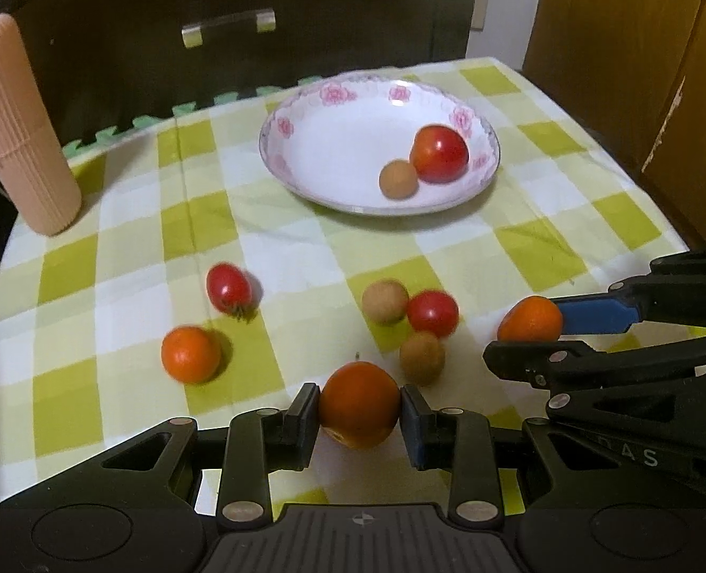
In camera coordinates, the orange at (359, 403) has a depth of 136 mm.
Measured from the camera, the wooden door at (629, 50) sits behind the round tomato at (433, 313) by 330 mm.
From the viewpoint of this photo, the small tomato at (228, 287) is 219 mm away.
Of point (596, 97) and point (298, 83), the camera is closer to point (298, 83).
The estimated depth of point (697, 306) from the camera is 113 mm.
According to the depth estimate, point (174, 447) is 81 mm from the camera.
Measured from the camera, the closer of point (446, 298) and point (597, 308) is point (597, 308).
